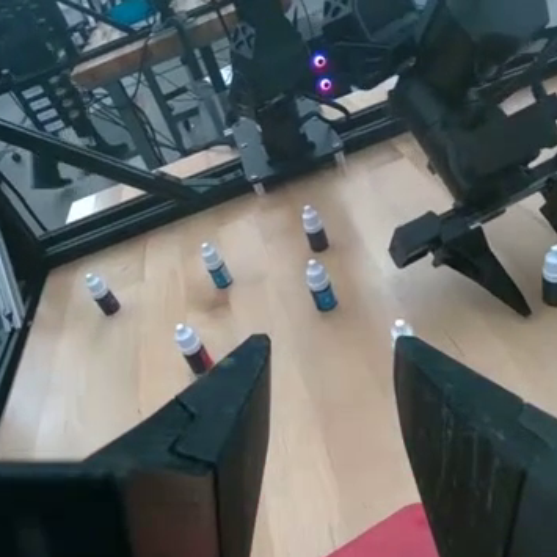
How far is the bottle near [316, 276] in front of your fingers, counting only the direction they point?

11.9 in

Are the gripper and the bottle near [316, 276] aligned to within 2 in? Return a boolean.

False

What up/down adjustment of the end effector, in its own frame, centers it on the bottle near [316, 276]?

Down 3.5 in

